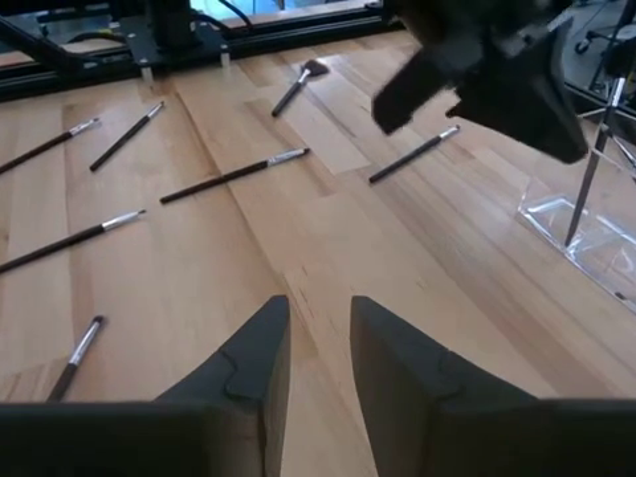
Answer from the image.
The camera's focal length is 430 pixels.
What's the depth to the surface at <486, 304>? 29.7 cm
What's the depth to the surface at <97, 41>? 62.0 cm
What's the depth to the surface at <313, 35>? 63.2 cm
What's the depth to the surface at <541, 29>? 25.5 cm
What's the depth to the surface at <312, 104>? 50.2 cm
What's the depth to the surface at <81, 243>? 32.5 cm
